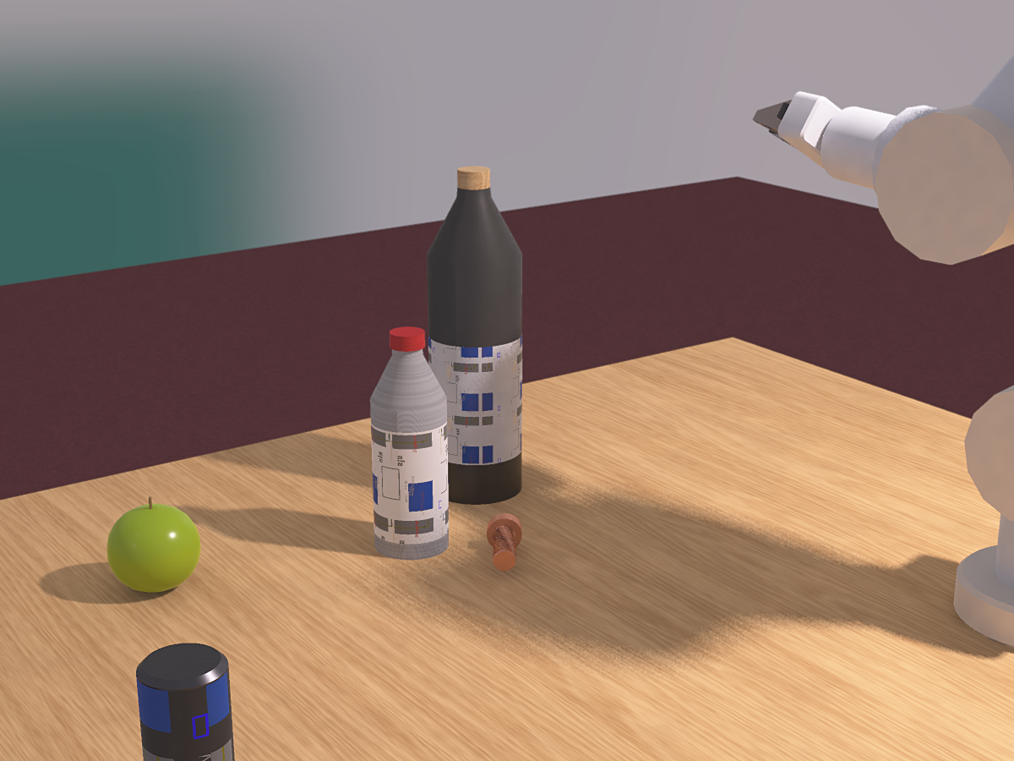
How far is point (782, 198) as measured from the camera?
6934 millimetres

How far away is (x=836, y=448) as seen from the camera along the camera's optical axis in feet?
5.337

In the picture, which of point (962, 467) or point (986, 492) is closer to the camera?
point (986, 492)

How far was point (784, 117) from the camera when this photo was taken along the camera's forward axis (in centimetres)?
125.5

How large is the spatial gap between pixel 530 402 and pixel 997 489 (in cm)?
67.0

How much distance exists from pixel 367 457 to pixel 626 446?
268mm

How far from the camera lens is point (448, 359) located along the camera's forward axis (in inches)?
57.05

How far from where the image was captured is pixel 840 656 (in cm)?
120.1

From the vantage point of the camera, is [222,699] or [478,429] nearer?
[222,699]

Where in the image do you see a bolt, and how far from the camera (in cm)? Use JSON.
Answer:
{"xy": [504, 539], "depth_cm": 134.9}

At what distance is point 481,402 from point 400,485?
14.5cm

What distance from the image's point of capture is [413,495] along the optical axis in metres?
1.350

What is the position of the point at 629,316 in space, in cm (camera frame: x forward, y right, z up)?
(513.5, 40.1, 20.8)

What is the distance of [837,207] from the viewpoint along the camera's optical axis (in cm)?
674.5

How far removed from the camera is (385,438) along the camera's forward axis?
134.0cm

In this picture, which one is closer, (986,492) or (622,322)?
(986,492)

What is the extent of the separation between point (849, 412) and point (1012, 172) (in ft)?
2.232

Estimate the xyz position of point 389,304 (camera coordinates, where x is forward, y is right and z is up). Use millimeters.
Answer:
(5278, -392, 254)
